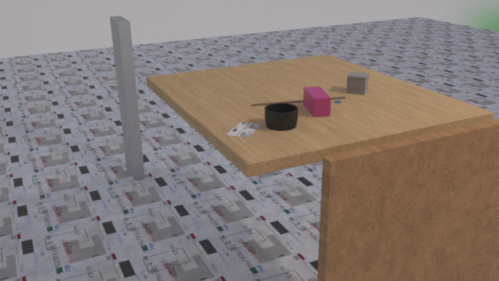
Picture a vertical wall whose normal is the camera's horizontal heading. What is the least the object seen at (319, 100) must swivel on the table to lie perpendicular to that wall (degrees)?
8°
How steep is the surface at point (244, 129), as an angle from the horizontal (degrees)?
0°
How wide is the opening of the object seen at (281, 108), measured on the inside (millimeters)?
68 mm
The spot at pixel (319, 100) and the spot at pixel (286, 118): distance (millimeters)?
124 mm
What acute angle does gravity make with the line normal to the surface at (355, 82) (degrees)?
90°
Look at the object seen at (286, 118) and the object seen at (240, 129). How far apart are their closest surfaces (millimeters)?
10 mm
